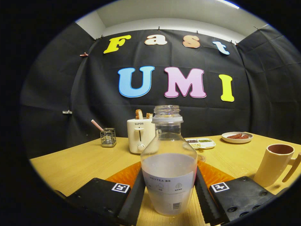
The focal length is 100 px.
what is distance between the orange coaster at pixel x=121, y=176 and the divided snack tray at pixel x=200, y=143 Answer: The actual distance between the orange coaster at pixel x=121, y=176 and the divided snack tray at pixel x=200, y=143 is close to 18.8in.
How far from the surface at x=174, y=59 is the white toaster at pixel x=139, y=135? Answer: The straight-line distance between the white toaster at pixel x=139, y=135 and the surface at x=174, y=59 is 31.4in.
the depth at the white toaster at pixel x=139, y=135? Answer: The white toaster at pixel x=139, y=135 is at a depth of 16.1in.
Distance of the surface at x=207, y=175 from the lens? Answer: The camera sees the surface at x=207, y=175 at a depth of 3.1in.
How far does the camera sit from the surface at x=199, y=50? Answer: The z-distance from the camera to the surface at x=199, y=50 is 31.7in.
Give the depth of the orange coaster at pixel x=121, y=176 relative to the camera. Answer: As far as I can tell, the orange coaster at pixel x=121, y=176 is 3.7in from the camera.
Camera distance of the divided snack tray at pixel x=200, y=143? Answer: The distance between the lens and the divided snack tray at pixel x=200, y=143 is 18.2in.
